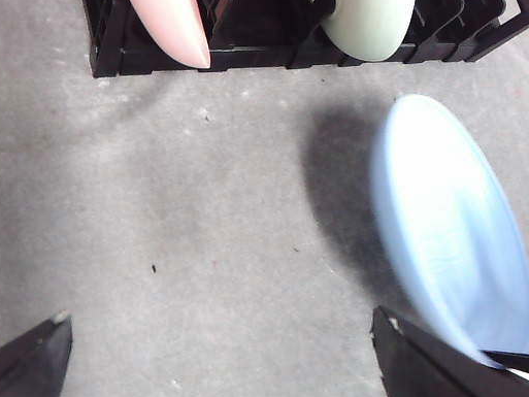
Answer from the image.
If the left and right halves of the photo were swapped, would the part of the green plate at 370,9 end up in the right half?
no
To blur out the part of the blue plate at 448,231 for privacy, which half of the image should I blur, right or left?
right
